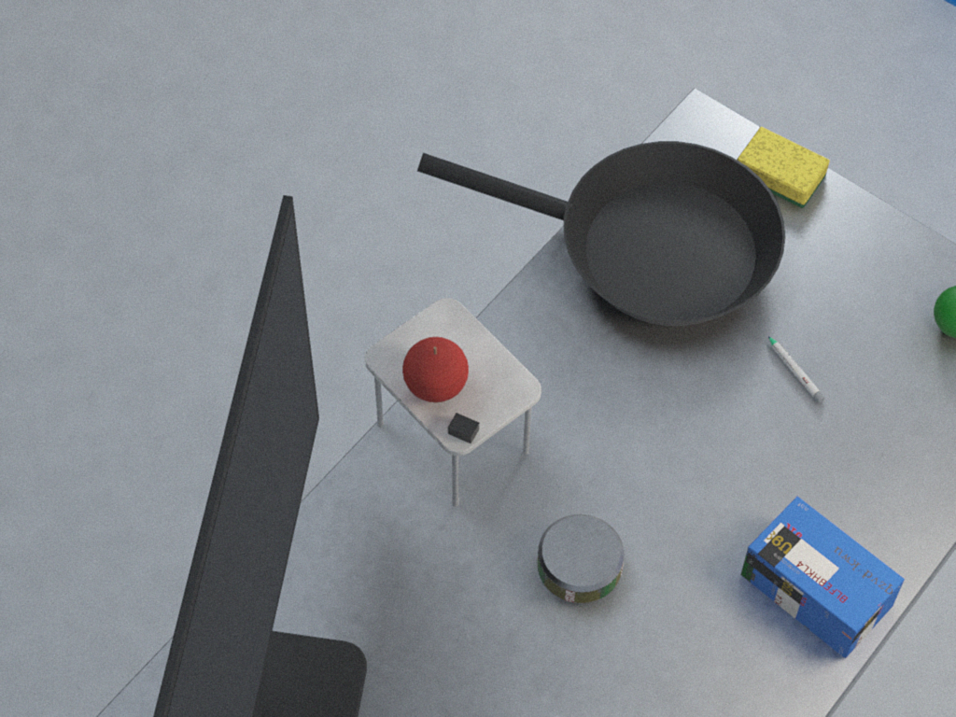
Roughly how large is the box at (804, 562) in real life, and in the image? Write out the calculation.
Actual size ≈ 13.8 cm
Endpoints: (764, 530), (878, 621)
Size in pixels = sqrt((878 - 764)^2 + (621 - 530)^2) = 146 px
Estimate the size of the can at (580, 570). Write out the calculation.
Actual size ≈ 8.8 cm
Endpoints: (580, 514), (580, 602)
Size in pixels = 602 - 514 = 88 px
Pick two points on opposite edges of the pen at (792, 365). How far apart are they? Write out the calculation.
Actual size ≈ 9.3 cm
Endpoints: (768, 336), (822, 401)
Size in pixels = sqrt((822 - 768)^2 + (401 - 336)^2) = 85 px
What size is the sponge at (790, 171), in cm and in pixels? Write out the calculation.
Actual size ≈ 9.2 cm
Endpoints: (745, 148), (818, 185)
Size in pixels = sqrt((818 - 745)^2 + (185 - 148)^2) = 82 px
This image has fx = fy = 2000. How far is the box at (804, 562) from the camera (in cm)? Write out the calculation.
Depth = focal length * actual size / size in pixels = 2000 * 13.8 / 146 = 189.0 cm
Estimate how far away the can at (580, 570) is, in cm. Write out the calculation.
Depth = focal length * actual size / size in pixels = 2000 * 8.8 / 88 = 200.0 cm
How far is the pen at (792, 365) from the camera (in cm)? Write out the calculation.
Depth = focal length * actual size / size in pixels = 2000 * 9.3 / 85 = 218.8 cm
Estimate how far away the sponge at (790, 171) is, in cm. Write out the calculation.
Depth = focal length * actual size / size in pixels = 2000 * 9.2 / 82 = 224.4 cm
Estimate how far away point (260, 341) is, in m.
1.590
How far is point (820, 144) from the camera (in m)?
3.157
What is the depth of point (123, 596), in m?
2.739
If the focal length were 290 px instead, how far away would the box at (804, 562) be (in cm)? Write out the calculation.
Depth = focal length * actual size / size in pixels = 290 * 13.8 / 146 = 27.4 cm
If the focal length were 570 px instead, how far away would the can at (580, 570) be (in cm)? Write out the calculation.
Depth = focal length * actual size / size in pixels = 570 * 8.8 / 88 = 57.0 cm
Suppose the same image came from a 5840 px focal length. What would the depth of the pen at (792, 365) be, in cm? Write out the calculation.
Depth = focal length * actual size / size in pixels = 5840 * 9.3 / 85 = 639.0 cm
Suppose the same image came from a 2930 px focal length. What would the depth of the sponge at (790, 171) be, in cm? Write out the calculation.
Depth = focal length * actual size / size in pixels = 2930 * 9.2 / 82 = 328.7 cm
